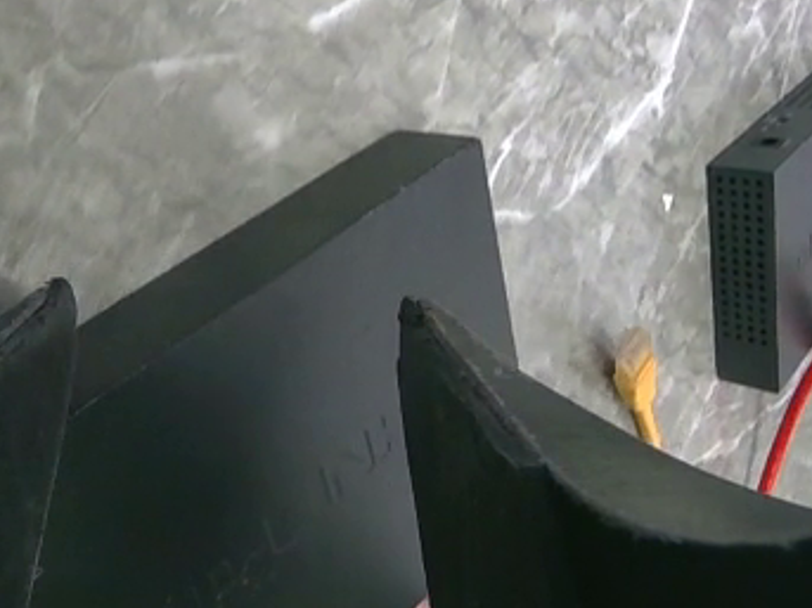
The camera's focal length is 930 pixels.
### Which edge of the black TP-LINK switch, left or right as the camera sees it, should a person grab to hold it at the end farthest from the gripper?
Right.

### When the yellow plug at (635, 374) is spotted after the black TP-LINK switch during a straight side-to-side glance across the photo, toward which side, left or right, is the glance moving?
Left.

### If only the left half of the picture were kept, would the yellow plug be cropped out?
Yes.

### If a level laser beam moves upward across the image from its bottom, which of the black TP-LINK switch or the yellow plug does it cross first?
The yellow plug.

### Which has less clearance from the photo's bottom edge, the yellow plug or the black TP-LINK switch?
The yellow plug.

